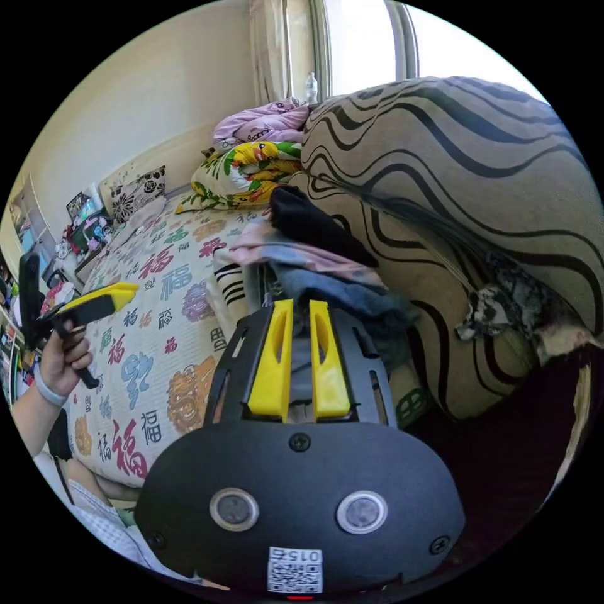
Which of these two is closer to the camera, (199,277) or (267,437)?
(267,437)

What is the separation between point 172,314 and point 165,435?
1.151 ft

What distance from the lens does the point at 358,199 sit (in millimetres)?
404

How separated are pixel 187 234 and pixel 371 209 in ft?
2.82

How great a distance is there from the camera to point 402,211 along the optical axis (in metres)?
0.31

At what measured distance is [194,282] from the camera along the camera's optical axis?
0.54 meters

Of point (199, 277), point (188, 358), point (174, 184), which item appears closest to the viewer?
point (188, 358)

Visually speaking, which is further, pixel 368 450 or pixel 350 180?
pixel 350 180

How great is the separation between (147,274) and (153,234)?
48.1 cm

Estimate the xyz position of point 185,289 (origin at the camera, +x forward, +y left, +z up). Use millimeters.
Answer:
(527, 392, 58)

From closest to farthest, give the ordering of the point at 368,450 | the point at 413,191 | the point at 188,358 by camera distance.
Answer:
the point at 368,450
the point at 413,191
the point at 188,358

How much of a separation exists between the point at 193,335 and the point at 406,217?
59.1cm

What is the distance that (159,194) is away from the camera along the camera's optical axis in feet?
3.73

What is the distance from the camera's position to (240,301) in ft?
1.07

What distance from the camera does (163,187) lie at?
1148 mm

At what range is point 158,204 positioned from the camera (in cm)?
107.5

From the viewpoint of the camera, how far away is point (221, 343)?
1.343 ft

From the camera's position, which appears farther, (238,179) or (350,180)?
(238,179)

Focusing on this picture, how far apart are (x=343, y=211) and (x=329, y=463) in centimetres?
52.2

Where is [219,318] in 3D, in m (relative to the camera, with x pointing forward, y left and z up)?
(0.373, 0.181, -0.028)

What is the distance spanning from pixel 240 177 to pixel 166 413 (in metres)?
0.90

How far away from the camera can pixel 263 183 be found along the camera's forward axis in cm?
73.5

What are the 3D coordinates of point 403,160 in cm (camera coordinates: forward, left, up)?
(23.6, -20.0, 28.1)
